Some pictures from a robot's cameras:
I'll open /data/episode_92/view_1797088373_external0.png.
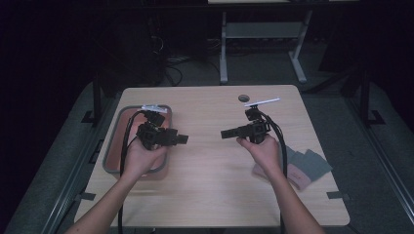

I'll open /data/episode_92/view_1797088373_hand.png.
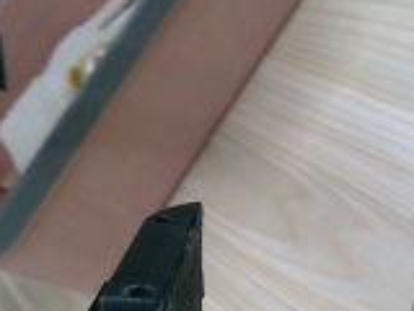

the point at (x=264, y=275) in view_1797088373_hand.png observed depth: 27 cm
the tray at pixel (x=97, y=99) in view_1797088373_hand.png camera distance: 27 cm
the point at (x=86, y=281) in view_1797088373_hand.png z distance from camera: 32 cm
